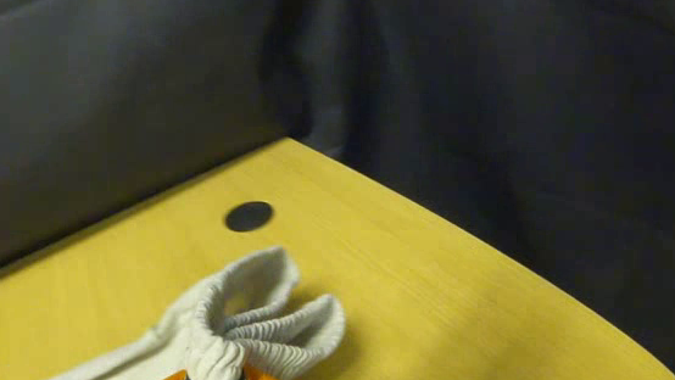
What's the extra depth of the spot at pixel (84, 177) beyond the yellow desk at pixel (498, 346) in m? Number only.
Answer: 0.178
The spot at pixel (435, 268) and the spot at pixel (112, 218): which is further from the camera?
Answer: spot at pixel (112, 218)
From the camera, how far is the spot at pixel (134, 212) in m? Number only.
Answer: 0.457
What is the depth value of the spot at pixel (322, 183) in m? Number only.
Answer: 0.476
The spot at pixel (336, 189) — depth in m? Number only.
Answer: 0.461
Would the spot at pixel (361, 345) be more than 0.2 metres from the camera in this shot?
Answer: Yes.
